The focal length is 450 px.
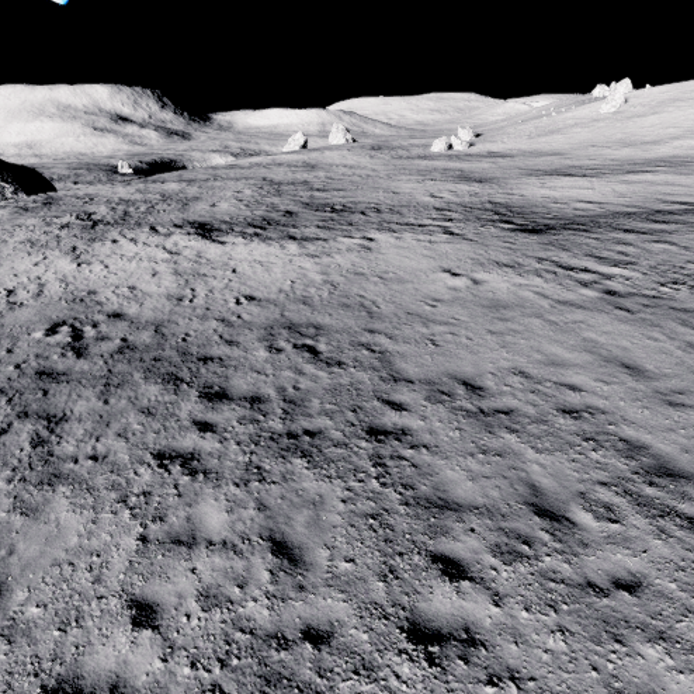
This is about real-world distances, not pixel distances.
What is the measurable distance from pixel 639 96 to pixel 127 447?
95768mm

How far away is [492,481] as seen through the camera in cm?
763

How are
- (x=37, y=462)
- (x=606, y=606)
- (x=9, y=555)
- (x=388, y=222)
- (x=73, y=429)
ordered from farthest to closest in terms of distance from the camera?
(x=388, y=222)
(x=73, y=429)
(x=37, y=462)
(x=9, y=555)
(x=606, y=606)

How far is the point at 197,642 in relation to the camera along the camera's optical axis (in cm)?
560

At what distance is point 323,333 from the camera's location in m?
13.6

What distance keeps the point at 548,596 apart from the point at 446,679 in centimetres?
176

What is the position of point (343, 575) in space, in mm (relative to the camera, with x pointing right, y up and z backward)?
(-35, -3178, -6250)

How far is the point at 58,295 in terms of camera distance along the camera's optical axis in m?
18.3

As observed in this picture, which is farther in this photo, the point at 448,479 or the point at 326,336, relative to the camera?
the point at 326,336

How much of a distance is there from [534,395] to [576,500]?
319cm

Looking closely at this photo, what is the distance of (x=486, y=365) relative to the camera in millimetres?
11240

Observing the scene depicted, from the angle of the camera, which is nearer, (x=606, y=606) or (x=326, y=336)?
(x=606, y=606)

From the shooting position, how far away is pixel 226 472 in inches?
328

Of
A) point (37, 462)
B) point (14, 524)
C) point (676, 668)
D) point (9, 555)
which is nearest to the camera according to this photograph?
point (676, 668)

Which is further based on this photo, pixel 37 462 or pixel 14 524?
pixel 37 462

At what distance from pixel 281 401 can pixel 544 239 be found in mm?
18217

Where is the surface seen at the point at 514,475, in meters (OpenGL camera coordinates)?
(2.97, -2.26, -7.71)

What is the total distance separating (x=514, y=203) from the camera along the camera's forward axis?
32.8m

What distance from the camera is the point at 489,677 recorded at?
4.92 metres

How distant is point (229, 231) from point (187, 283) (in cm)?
1028

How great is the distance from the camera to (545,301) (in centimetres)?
1496

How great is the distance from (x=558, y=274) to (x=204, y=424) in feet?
47.6

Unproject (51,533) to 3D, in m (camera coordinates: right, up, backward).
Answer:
(-4.63, -2.93, -7.38)
